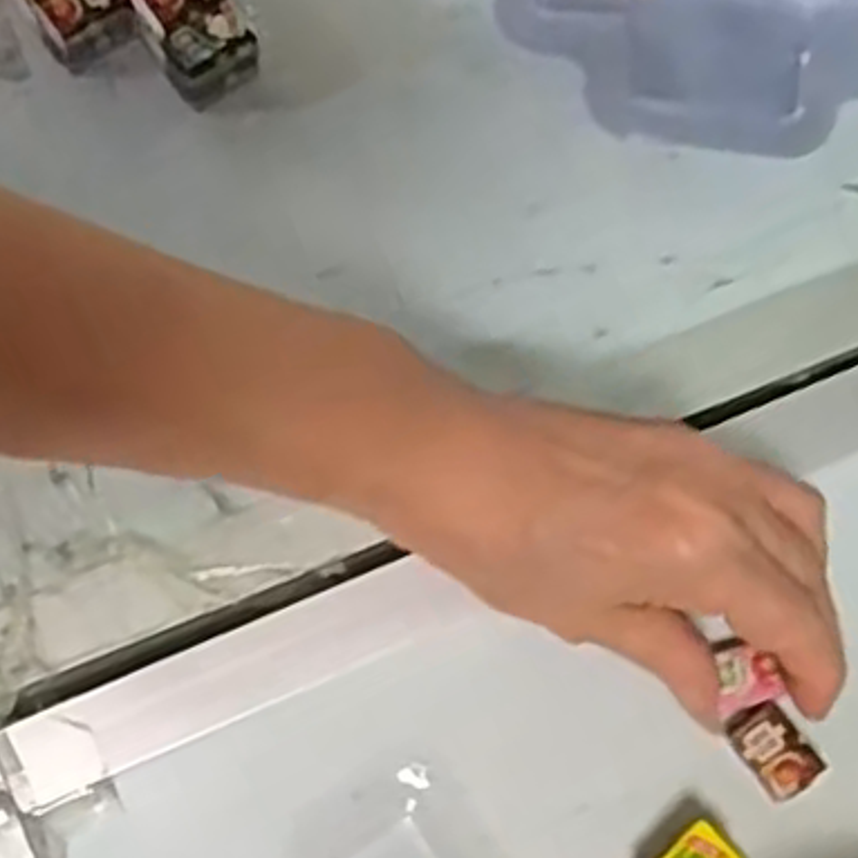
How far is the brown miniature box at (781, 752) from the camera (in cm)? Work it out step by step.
Edges: (742, 710), (806, 793)
Actual size ≈ 3.0 cm
Size in pixels = √((806 − 742)² + (793 − 710)²) = 105 px
Focal length ≈ 1290 px
Distance from the camera = focal length × actual size ÷ size in pixels = 1290 × 3.0 ÷ 105 = 36.9 cm
